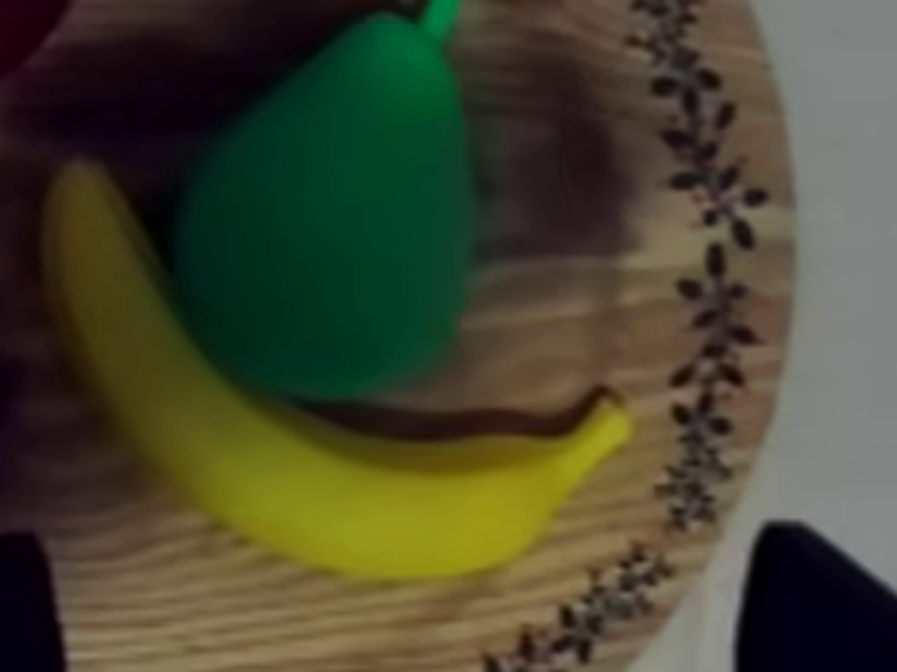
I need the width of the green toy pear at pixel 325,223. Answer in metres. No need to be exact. 0.06 metres.
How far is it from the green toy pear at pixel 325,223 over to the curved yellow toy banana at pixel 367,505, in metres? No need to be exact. 0.07 metres.
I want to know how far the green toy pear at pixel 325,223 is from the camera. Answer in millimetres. 235 millimetres.
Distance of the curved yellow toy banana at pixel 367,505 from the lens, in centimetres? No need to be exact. 26 centimetres.
